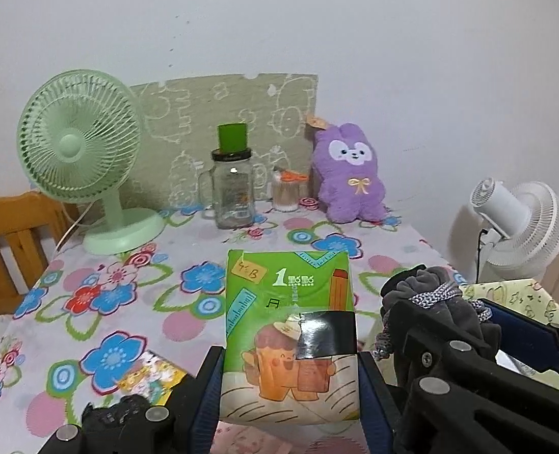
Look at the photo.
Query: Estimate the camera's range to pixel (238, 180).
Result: About 53.8 cm.
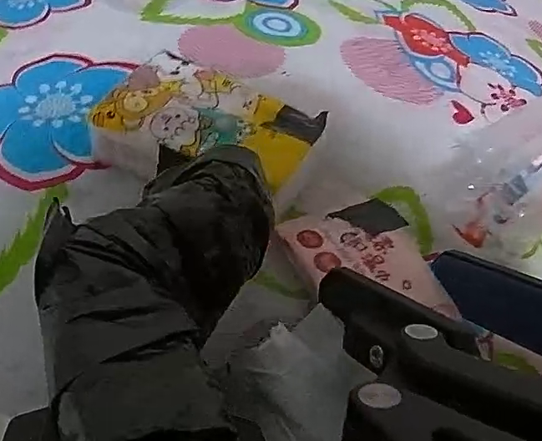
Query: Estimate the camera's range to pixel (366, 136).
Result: About 21.7 cm.
